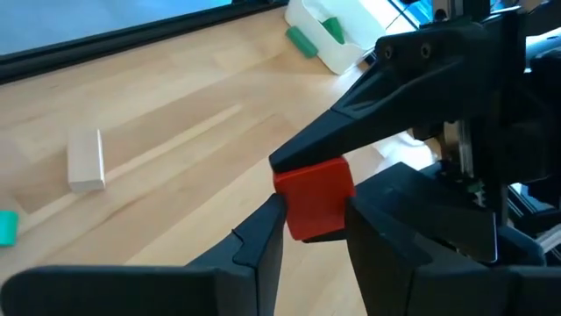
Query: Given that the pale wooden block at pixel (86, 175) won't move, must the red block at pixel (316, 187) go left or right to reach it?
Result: left
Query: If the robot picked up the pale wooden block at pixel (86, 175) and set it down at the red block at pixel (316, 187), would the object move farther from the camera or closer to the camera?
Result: closer
